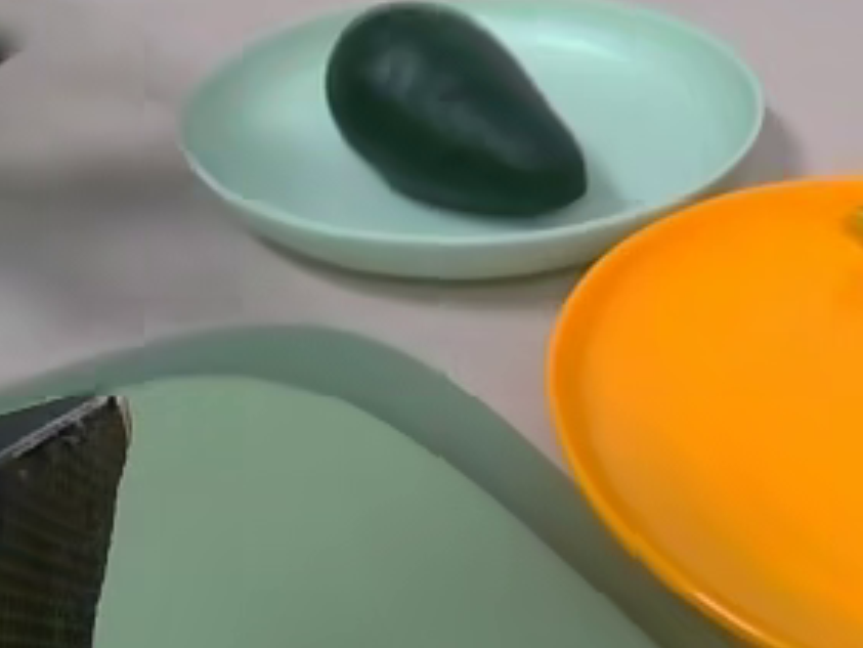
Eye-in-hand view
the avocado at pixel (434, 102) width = 5 centimeters
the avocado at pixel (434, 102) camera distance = 37 centimeters
